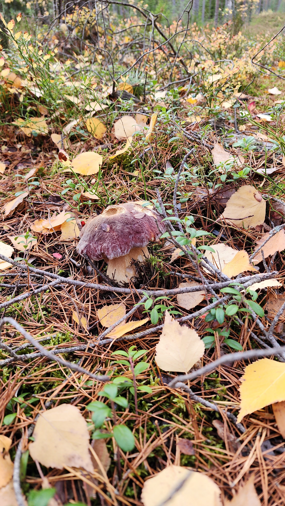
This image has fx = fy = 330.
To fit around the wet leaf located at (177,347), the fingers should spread 1.4 inches.
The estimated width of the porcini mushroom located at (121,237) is 3.1 inches.
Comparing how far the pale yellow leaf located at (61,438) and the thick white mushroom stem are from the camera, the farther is the thick white mushroom stem.
